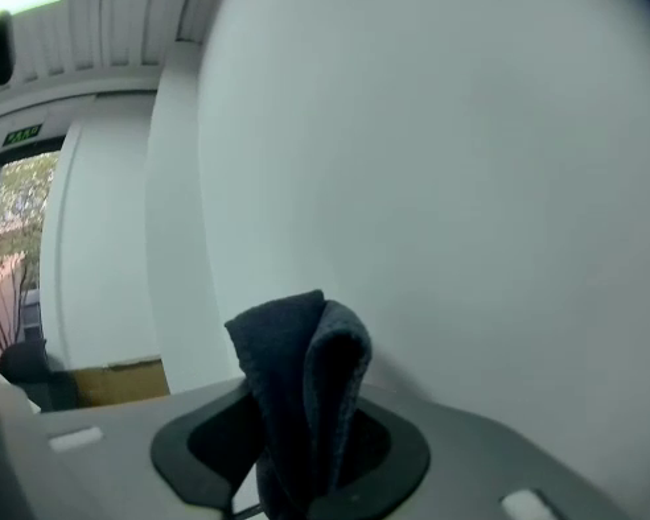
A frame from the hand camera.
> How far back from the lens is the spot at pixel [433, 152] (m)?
0.091 meters.
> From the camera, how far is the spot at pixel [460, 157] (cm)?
8.2 centimeters.
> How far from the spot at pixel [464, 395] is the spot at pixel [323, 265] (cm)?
12.8 centimeters.
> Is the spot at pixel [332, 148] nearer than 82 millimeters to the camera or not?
No.
